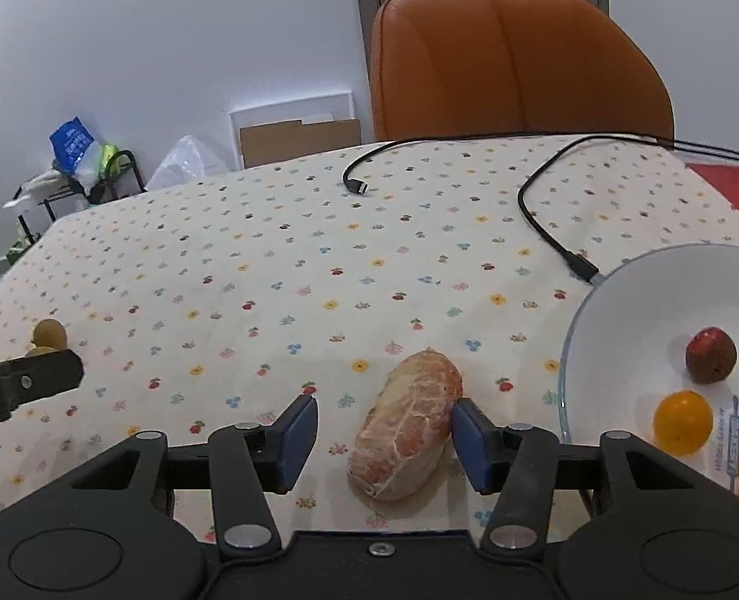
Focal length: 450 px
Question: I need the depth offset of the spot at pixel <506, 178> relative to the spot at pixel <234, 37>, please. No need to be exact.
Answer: Around -1006 mm, I think.

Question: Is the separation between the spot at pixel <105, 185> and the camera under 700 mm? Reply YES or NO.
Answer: NO

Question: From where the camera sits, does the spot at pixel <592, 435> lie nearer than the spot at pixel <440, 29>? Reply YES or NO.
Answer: YES

